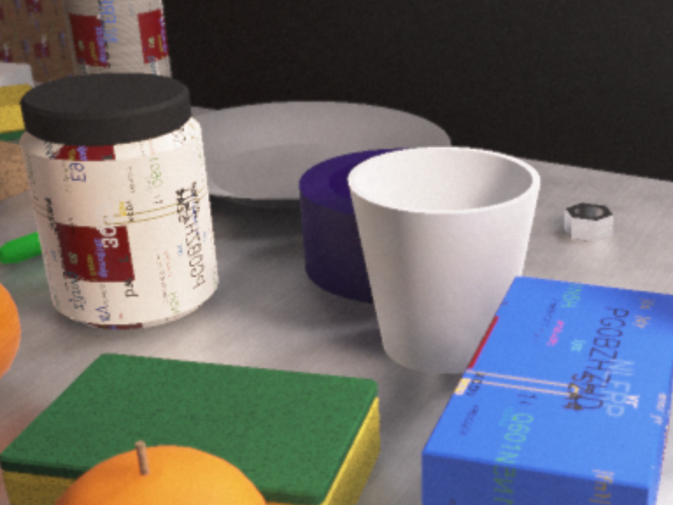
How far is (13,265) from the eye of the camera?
23.36 inches

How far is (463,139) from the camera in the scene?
94.5 cm

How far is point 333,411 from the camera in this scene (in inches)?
14.84

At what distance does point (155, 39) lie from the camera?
0.768 m

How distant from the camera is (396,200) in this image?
0.491m

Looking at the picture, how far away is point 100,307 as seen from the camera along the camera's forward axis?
1.665ft

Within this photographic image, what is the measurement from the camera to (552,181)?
0.683 m

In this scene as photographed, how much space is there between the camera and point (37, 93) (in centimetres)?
50.4

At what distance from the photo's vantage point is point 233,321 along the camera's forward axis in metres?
0.519
